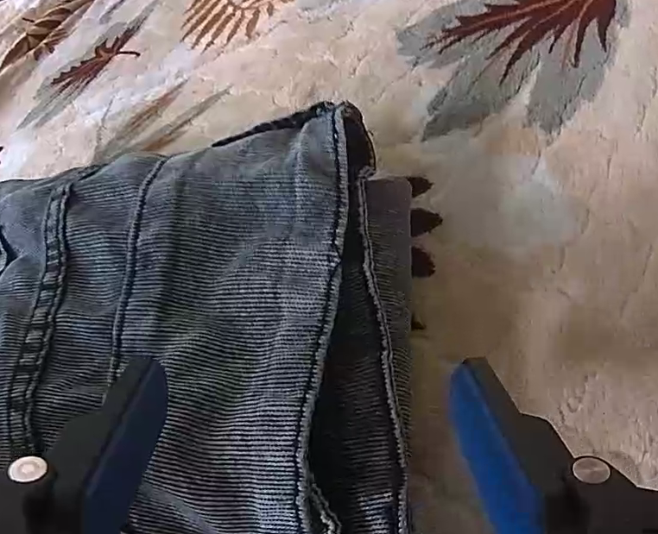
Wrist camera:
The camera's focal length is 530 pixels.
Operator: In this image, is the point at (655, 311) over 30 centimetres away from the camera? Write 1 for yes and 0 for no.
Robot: 0
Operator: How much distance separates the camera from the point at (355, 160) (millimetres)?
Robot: 169 millimetres
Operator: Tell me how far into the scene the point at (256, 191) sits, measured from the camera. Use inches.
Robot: 6.5 inches
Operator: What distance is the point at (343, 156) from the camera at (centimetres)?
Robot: 16.1 centimetres
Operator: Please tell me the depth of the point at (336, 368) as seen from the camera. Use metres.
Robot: 0.136 metres
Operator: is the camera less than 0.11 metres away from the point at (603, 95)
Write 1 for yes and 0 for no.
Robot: 0
